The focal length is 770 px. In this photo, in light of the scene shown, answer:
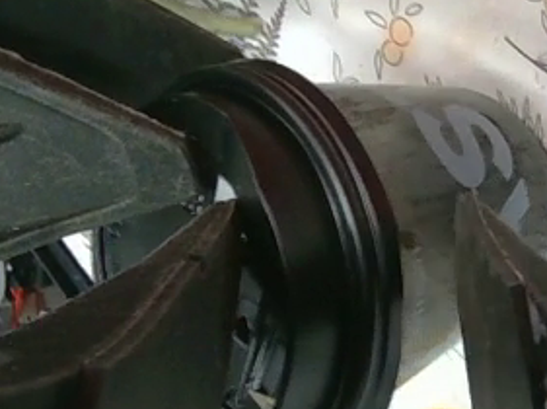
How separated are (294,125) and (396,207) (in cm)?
2.7

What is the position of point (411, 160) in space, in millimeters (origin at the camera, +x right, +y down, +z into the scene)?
(30, -9, 161)

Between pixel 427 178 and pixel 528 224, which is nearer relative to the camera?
pixel 427 178

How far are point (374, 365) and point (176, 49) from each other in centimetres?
10.6

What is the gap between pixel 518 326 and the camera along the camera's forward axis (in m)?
0.090

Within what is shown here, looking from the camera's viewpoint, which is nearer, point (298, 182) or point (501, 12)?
point (298, 182)

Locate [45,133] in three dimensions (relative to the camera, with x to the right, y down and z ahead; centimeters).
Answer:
(-4.3, -1.4, 14.9)

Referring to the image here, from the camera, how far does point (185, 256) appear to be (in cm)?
11.5

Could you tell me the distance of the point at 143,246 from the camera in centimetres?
17.5

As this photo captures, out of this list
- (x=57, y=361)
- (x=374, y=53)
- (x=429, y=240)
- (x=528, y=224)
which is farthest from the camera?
(x=374, y=53)

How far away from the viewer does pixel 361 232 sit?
0.448 feet

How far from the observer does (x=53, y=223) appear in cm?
15.6

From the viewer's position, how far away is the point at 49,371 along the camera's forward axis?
7.3cm

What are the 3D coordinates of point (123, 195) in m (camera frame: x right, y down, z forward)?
(-0.029, -0.002, 0.153)

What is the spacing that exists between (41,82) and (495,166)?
0.354 feet

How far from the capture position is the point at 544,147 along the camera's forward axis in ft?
0.687

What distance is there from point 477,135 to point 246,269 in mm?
79

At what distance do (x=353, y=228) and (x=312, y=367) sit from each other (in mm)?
27

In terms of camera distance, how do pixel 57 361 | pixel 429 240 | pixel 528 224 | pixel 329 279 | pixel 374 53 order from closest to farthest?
pixel 57 361 → pixel 329 279 → pixel 429 240 → pixel 528 224 → pixel 374 53

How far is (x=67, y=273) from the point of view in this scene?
19.55 inches

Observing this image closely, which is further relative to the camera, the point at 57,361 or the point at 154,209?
the point at 154,209

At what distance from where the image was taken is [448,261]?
0.162 metres

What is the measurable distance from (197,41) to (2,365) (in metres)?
0.144
